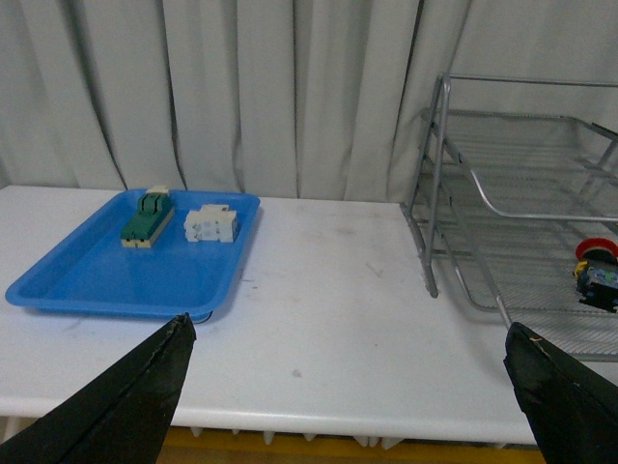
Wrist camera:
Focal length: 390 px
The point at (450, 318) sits 484 millimeters from the camera.
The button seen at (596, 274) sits 370 millimeters from the camera.
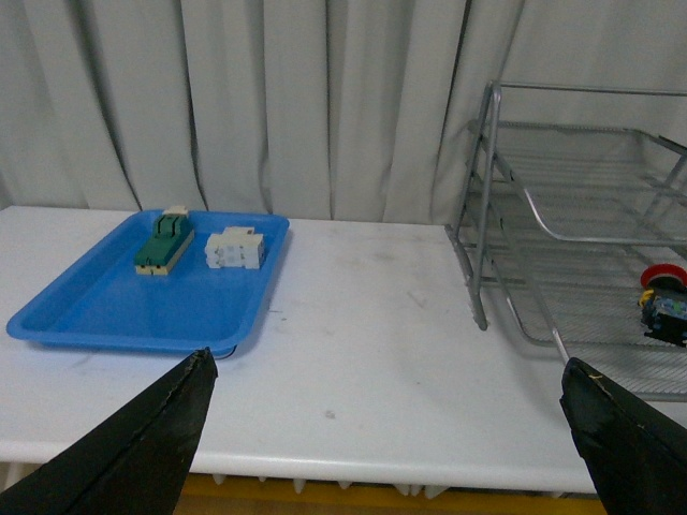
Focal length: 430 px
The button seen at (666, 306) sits 367 millimeters from the camera.
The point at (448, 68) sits 597 millimeters from the camera.
